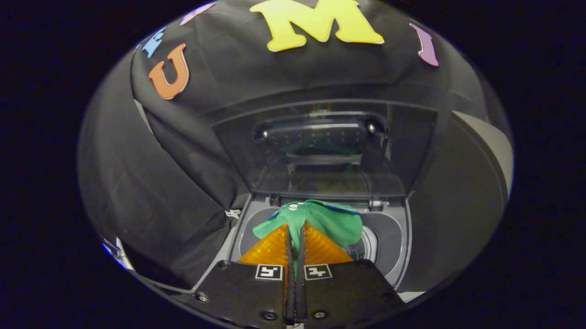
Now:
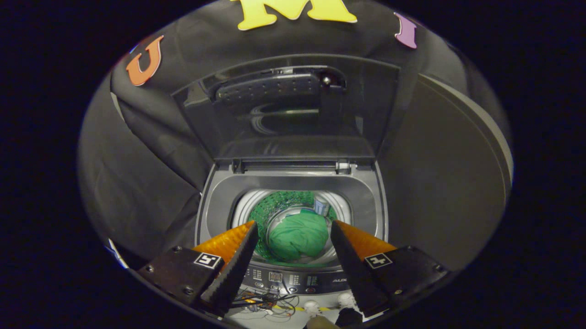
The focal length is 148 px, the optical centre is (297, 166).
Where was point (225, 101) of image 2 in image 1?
[269, 141]
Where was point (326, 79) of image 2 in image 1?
[371, 127]
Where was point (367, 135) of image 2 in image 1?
[401, 176]
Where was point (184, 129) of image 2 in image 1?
[216, 150]
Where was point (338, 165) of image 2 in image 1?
[371, 203]
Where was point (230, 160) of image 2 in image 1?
[268, 193]
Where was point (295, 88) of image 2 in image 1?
[344, 139]
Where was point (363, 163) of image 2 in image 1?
[395, 200]
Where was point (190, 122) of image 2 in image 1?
[229, 154]
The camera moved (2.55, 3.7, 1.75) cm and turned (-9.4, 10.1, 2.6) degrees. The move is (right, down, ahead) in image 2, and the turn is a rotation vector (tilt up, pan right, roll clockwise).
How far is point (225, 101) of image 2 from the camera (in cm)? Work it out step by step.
In image 1: (269, 141)
Lens distortion: too large to triangulate
Depth ≈ 18.6 cm
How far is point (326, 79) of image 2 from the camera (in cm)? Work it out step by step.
In image 1: (371, 127)
Lens distortion: too large to triangulate
Depth ≈ 16.0 cm
